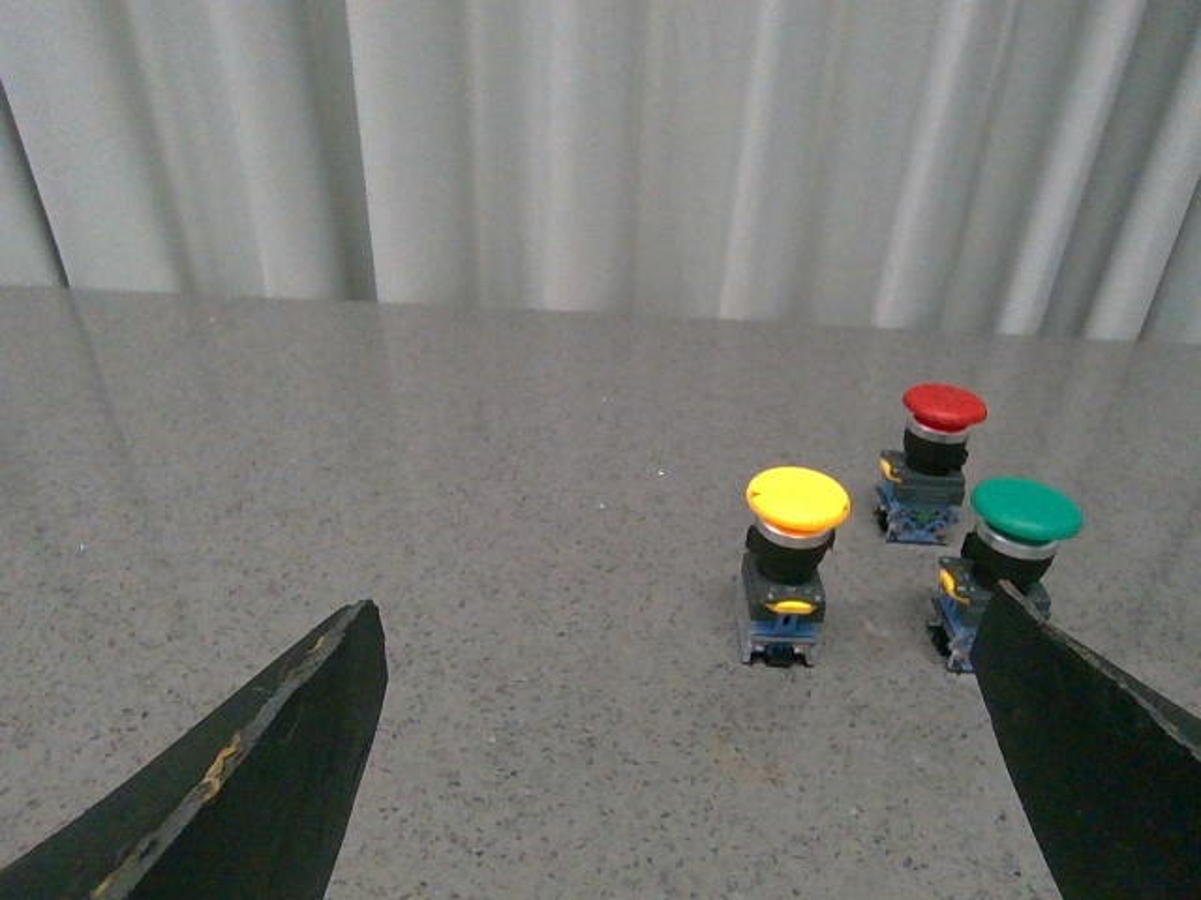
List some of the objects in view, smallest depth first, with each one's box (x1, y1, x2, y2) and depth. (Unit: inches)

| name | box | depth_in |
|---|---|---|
| green push button | [972, 476, 1083, 544] | 10.9 |
| yellow push button | [747, 467, 850, 534] | 11.0 |
| red push button | [903, 382, 987, 433] | 13.8 |

